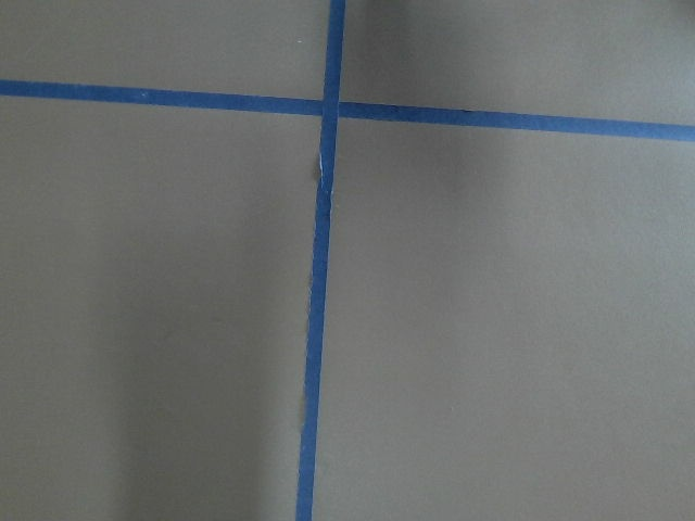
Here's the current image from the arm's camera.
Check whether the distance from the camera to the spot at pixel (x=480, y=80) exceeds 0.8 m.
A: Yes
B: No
B: No

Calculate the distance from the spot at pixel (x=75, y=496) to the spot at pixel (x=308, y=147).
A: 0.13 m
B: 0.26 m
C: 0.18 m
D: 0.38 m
B: 0.26 m

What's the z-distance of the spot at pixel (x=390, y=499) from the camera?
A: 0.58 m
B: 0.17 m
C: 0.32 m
C: 0.32 m

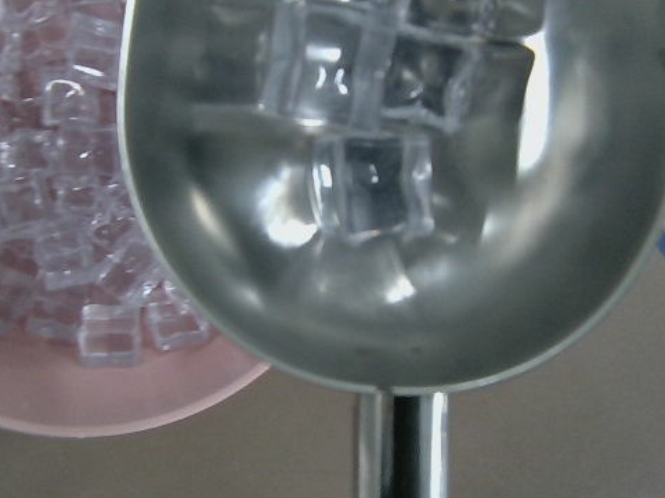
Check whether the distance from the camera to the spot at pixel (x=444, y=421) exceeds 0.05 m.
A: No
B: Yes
B: Yes

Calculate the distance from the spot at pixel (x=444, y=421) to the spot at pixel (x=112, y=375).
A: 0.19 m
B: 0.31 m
A: 0.19 m

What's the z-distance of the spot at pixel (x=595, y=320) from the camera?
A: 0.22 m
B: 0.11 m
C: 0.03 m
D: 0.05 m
B: 0.11 m

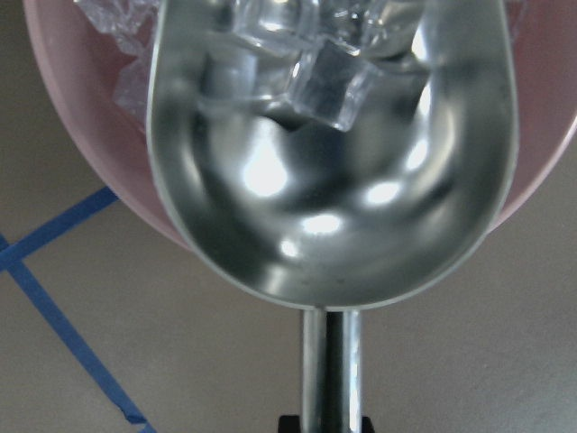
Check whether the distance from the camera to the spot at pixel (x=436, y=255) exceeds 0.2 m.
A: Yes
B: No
B: No

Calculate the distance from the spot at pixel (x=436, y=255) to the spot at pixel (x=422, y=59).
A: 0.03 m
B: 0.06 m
B: 0.06 m

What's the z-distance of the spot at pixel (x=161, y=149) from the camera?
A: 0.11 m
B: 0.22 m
A: 0.11 m

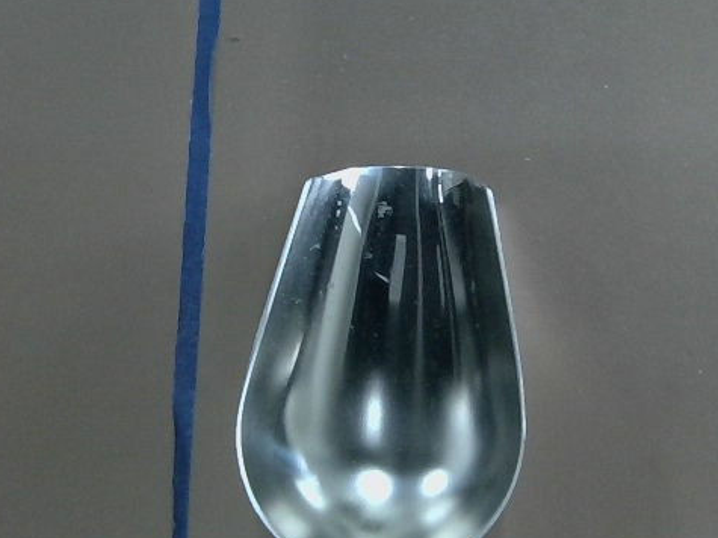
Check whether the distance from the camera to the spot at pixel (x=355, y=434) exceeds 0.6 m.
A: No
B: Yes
A: No

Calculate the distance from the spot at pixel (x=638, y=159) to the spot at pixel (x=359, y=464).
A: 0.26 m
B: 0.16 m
B: 0.16 m

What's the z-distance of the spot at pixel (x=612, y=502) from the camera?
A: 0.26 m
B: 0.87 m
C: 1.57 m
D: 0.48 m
A: 0.26 m

